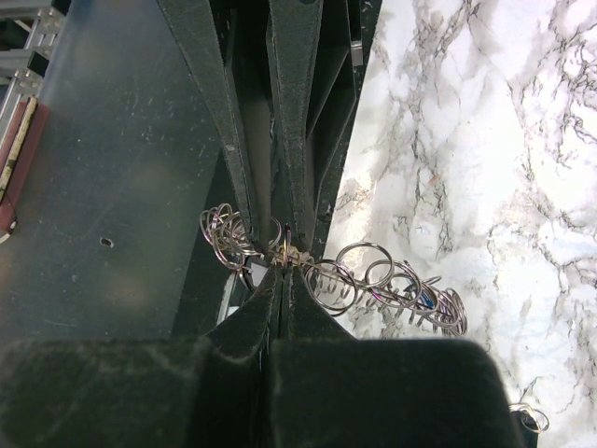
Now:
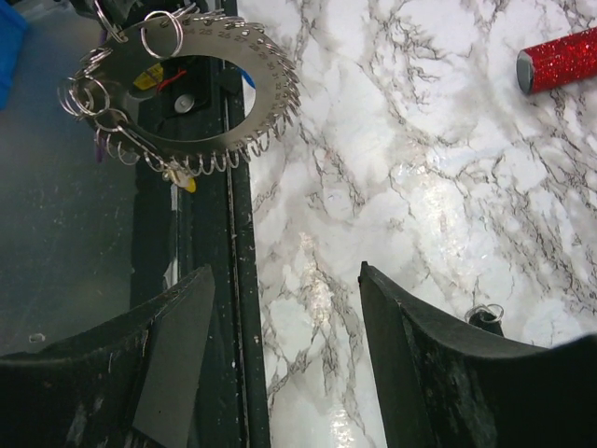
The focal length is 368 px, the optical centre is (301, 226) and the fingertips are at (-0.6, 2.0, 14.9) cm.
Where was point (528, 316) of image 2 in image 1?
[570, 439]
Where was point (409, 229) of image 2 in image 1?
[487, 298]
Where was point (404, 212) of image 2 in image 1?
[489, 278]
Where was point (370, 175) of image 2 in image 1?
[469, 224]
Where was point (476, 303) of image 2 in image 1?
[523, 401]
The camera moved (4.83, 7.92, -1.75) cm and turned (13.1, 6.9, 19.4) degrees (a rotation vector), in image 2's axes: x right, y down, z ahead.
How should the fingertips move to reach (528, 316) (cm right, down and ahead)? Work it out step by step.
Same point in image 1: (570, 439)
Lens distortion: small
Without the rotation = (570, 439) rotated by (-13.1, -6.9, -19.4) degrees = (608, 433)
Parallax in y = 433 - 316 = 117 px
Pixels from centre = 433 - 226 = 207 px
Depth = (focal length × move down - pixels from centre × move ahead) / parallax = (368 × 7.92 - 207 × (-1.75)) / 117 = (2914.56 - (-362.25)) / 117 = 3276.81 / 117 = 28.0 cm
Right of the camera ≈ 17.6 cm
Down from the camera ≈ 7.0 cm
From the fingertips = (right, down, depth) - fingertips = (17.6, 7.0, 28.0) - (-0.6, 2.0, 14.9) = (18.2, 5.0, 13.1) cm
Is that point where the fingertips would close? no
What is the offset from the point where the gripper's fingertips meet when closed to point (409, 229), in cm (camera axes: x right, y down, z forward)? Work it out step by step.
Same point in image 1: (487, 298)
Lens distortion: small
Without the rotation = (487, 298) rotated by (-13.1, -6.9, -19.4) degrees = (470, 322)
Parallax in y = 322 - 229 = 93 px
Pixels from centre = 322 - 226 = 96 px
Depth = (focal length × move down - pixels from centre × move ahead) / parallax = (368 × 7.92 - 96 × (-1.75)) / 93 = (2914.56 - (-168)) / 93 = 3082.56 / 93 = 33.1 cm
Right of the camera = (x - centre x) × depth / focal length = (409 - 301) × 33.1 / 368 = 9.7 cm
Down from the camera = (y - centre y) × depth / focal length = (229 - 226) × 33.1 / 368 = 0.3 cm
From the fingertips = (right, down, depth) - fingertips = (9.7, 0.3, 33.1) - (-0.6, 2.0, 14.9) = (10.3, -1.7, 18.2) cm
Is that point where the fingertips would close? no
